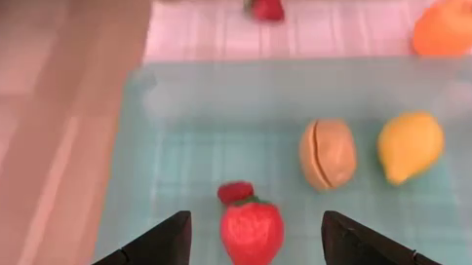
The horizontal direction the red strawberry located at (251, 235) must move in the image to reach the brown nut located at (328, 154) is right.
For the brown nut located at (328, 154) to end up where the yellow lemon located at (410, 146) is, the camera-frame move is 0.06 m to the right, 0.01 m up and 0.00 m back.
The answer for where the brown nut located at (328, 154) is vertically in the image relative to the red strawberry located at (251, 235) is up.
